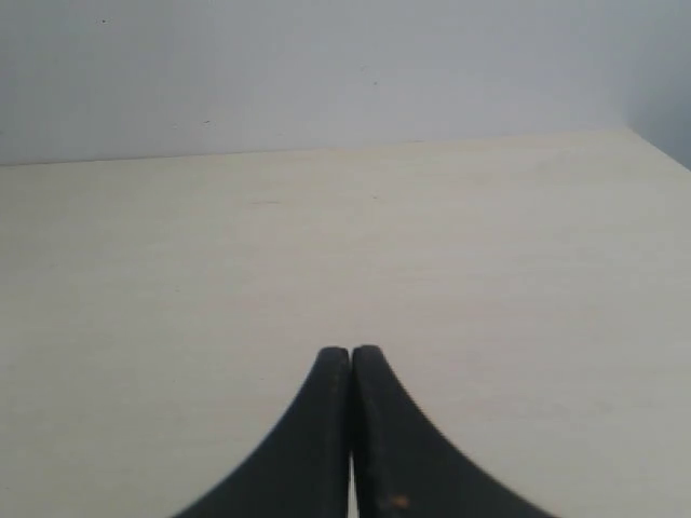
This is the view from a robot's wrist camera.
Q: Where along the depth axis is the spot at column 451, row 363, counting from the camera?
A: 36.8 cm
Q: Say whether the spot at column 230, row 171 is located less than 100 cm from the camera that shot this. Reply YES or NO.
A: YES
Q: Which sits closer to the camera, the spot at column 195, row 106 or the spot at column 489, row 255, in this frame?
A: the spot at column 489, row 255
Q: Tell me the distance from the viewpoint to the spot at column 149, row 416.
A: 33.6 cm
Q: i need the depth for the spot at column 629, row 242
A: 49.4 cm
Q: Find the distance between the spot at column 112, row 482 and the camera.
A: 29.8 cm
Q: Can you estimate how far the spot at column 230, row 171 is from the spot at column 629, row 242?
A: 43.3 cm
